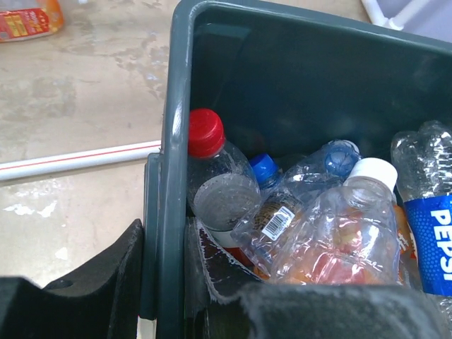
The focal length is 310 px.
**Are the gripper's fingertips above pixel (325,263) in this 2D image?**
Yes

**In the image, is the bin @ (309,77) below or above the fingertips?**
Above

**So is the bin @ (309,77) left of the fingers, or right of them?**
Right

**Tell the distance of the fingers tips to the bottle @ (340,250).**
Around 11.6 cm

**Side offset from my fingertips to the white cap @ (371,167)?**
Right by 14.2 cm

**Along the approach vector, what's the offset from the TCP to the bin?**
Around 11.4 cm

